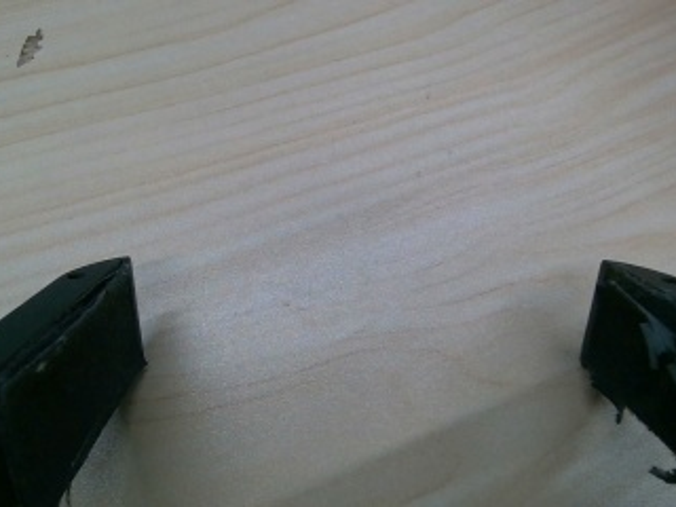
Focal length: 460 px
Q: Between pixel (30, 189) and pixel (53, 28), which is at greater depth?
[A] pixel (30, 189)
[B] pixel (53, 28)
A: [B] pixel (53, 28)
Q: What distance is the small chip @ (30, 45) from the camera at?
[A] 198 millimetres
[B] 100 millimetres
[C] 141 millimetres
[D] 279 millimetres
A: [C] 141 millimetres
Q: Find the real distance, not the image one, between pixel (231, 134) and the small chip @ (30, 45).
[A] 155 millimetres
[B] 663 millimetres
[C] 320 millimetres
[D] 75 millimetres
A: [D] 75 millimetres
Q: In this picture, how far from the camera is pixel (438, 345)?
[A] 57 millimetres
[B] 29 millimetres
[C] 110 millimetres
[D] 15 millimetres
A: [C] 110 millimetres
Q: the depth at pixel (598, 246)?
[A] 261 millimetres
[B] 57 millimetres
[C] 122 millimetres
[D] 27 millimetres
A: [C] 122 millimetres
Q: Quick one: depth of pixel (393, 444)?
[A] 100 millimetres
[B] 194 millimetres
A: [A] 100 millimetres
